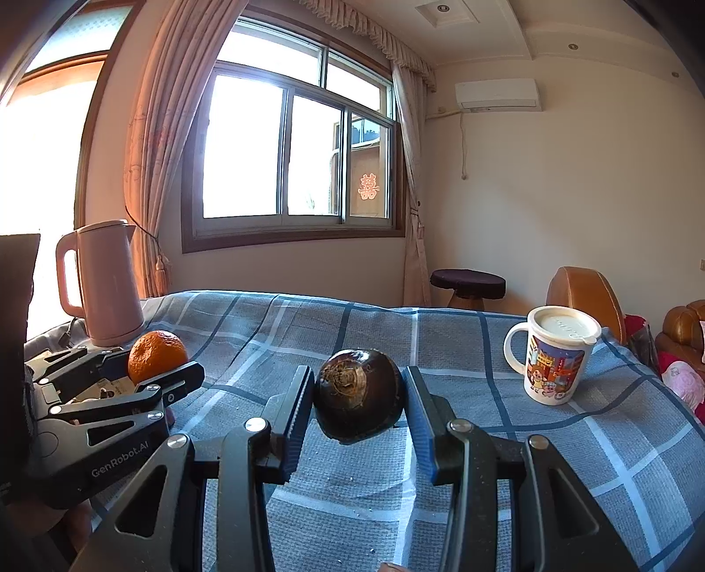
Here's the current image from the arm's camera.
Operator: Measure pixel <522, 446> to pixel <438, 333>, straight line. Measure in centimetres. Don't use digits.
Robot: thirty centimetres
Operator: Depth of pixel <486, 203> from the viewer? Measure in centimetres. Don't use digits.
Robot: two hundred six centimetres
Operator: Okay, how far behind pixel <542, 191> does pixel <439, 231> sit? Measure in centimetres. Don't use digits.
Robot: seventy-two centimetres
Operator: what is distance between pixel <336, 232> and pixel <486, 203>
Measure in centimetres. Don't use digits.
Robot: one hundred thirty-eight centimetres
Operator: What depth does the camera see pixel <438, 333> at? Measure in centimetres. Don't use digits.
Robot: thirty-six centimetres
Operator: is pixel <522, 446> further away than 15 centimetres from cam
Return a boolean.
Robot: false
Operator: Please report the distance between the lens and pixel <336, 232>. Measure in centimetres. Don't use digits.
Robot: one hundred seventy-five centimetres
